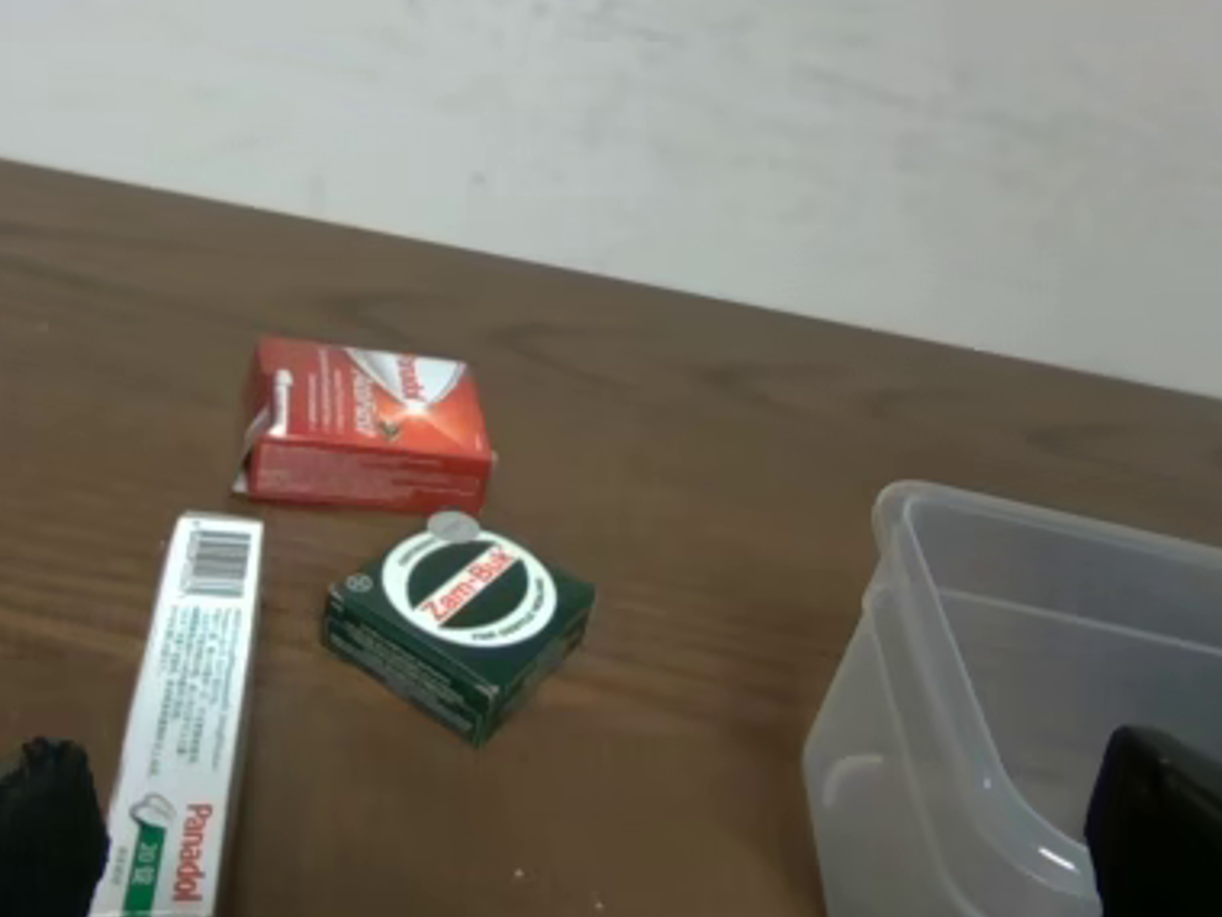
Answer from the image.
The dark green box at pixel (458, 619) lies, in relation to the white Panadol box at pixel (181, 751), on the right side of it in the image.
The white Panadol box at pixel (181, 751) is the target; the vertical direction the red box at pixel (364, 416) needs to travel in the image is down.
the depth move for the white Panadol box at pixel (181, 751) to reach the red box at pixel (364, 416), relative to the camera, is farther
Relative to the red box at pixel (364, 416), the dark green box at pixel (458, 619) is, in the camera's directions, 1.6 inches right, 2.4 inches down and 2.7 inches back.
